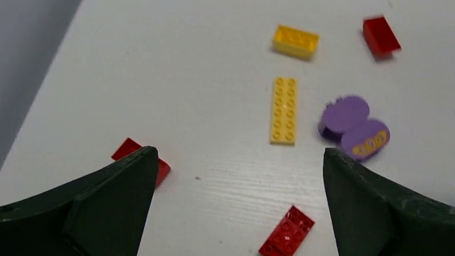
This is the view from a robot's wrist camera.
Suppose you tipped the photo onto its side so its top edge faced right. Which of the small red lego at (x=287, y=236) or the purple lego at (x=364, y=140) would sit nearer the right edge? Answer: the purple lego
To start with the leftmost of the two items in the image, which should the arm pick up, the small red lego at (x=287, y=236) or the purple lego at (x=364, y=140)? Answer: the small red lego
To line up the gripper with the small red lego at (x=287, y=236), which way, right or left, should the gripper be moved in the camera's view? Answer: right
Measuring distance in pixels from the image's bottom edge, which of the purple lego at (x=364, y=140) or the small red lego at (x=287, y=236) is farther? Answer: the purple lego
